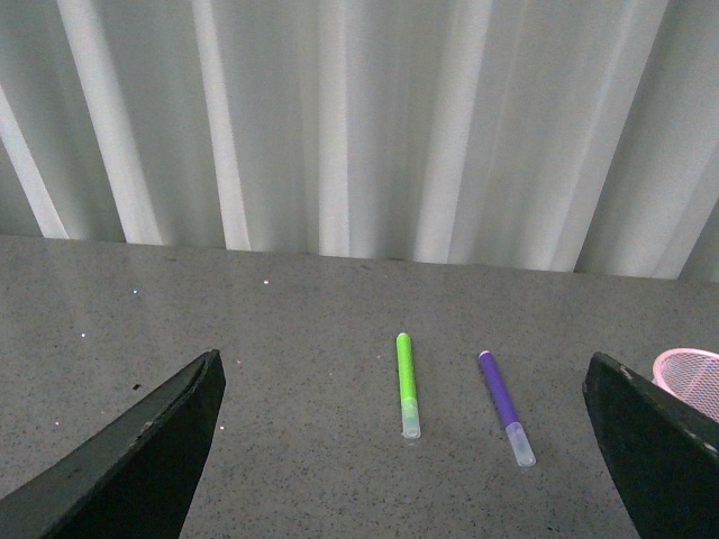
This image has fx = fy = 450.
In this image, the depth of the spot at pixel (449, 476) is roughly 376 millimeters.
In camera coordinates, the spot at pixel (522, 100) has a depth of 570 millimeters.
From the viewpoint of this photo, the spot at pixel (444, 373) is 481 millimeters away.
Of the spot at pixel (349, 454) and the spot at pixel (651, 337), the more distant from the viewpoint is the spot at pixel (651, 337).
Looking through the camera, the spot at pixel (675, 120) is about 559 millimeters away.
The depth at the spot at pixel (425, 148) is 605 millimeters.
